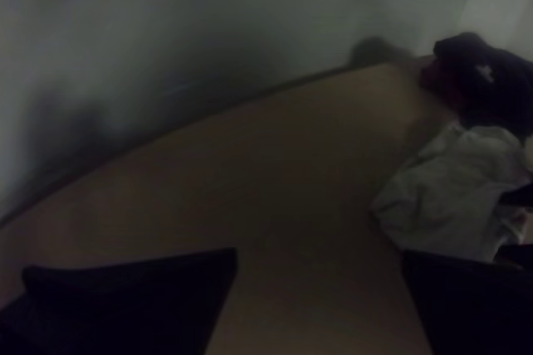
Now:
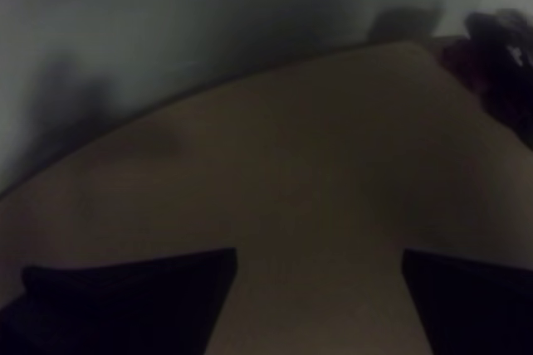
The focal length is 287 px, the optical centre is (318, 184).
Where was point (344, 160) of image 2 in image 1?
[326, 180]
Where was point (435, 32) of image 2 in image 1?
[416, 53]
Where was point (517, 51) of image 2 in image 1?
[487, 69]
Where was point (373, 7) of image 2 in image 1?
[352, 33]
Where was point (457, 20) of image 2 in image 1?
[432, 42]
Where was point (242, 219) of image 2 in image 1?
[233, 237]
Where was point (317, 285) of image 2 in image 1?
[303, 295]
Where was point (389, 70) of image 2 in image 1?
[368, 94]
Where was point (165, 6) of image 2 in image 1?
[156, 39]
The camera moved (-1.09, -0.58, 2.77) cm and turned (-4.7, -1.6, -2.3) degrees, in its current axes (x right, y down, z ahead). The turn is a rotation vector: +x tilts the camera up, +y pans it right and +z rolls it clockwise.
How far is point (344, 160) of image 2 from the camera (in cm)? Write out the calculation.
Same point in image 1: (326, 180)
Lens distortion: small
Corrected for the turn = (326, 180) rotated by (4.7, 1.6, 2.3) degrees = (335, 157)
Parallax in x = 335 - 344 = -9 px, too small to triangulate
Depth by eye: about 35.3 cm
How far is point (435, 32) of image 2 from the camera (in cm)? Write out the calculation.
Same point in image 1: (416, 53)
Lens distortion: too large to triangulate
Depth by eye: about 82.5 cm
